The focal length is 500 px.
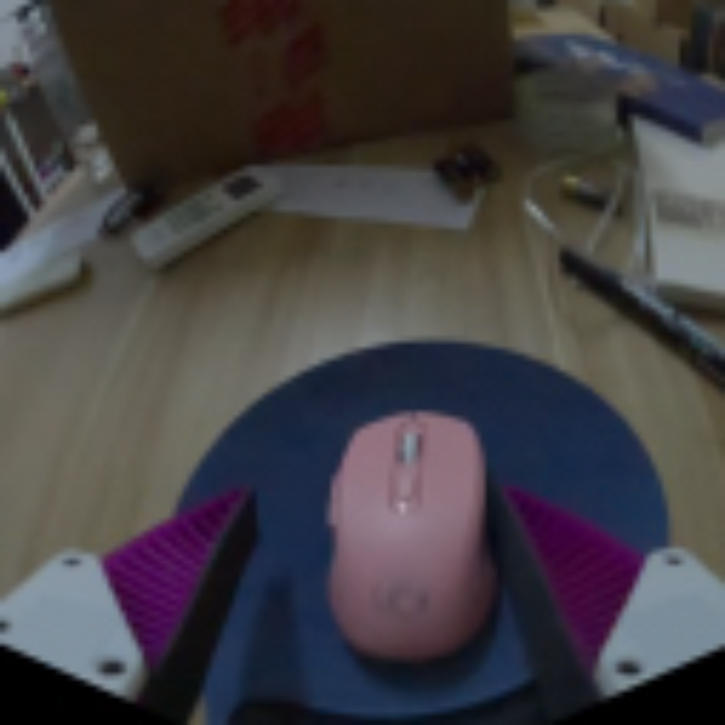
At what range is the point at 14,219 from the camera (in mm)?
1933

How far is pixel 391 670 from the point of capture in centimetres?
16.9

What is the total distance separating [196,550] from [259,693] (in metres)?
0.100

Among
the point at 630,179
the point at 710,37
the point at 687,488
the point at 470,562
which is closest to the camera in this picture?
the point at 470,562

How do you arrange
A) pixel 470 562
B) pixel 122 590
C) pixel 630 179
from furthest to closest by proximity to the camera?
pixel 630 179 > pixel 470 562 > pixel 122 590

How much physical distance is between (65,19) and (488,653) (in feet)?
1.797

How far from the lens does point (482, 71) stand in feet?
1.295

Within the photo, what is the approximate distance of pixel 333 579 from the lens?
0.592ft

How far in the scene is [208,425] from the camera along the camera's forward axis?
0.272 m

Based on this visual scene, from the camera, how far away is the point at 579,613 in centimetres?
8.8

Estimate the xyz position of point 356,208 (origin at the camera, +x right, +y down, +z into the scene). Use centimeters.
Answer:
(-0.5, -12.1, 38.0)

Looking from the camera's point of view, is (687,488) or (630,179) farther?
(630,179)

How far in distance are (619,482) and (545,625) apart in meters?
0.129

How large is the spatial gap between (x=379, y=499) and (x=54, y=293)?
1.238 feet

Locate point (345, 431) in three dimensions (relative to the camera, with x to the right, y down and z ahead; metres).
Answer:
(-0.008, 0.034, 0.249)

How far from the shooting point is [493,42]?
1.218ft

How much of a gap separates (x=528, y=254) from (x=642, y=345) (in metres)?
0.101

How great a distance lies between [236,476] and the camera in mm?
242

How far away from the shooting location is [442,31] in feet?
1.188

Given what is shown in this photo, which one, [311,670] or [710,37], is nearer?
[311,670]

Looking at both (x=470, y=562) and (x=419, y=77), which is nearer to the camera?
(x=470, y=562)

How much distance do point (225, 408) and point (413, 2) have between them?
13.98 inches

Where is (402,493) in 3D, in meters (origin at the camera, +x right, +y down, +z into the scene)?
(0.015, 0.050, 0.185)
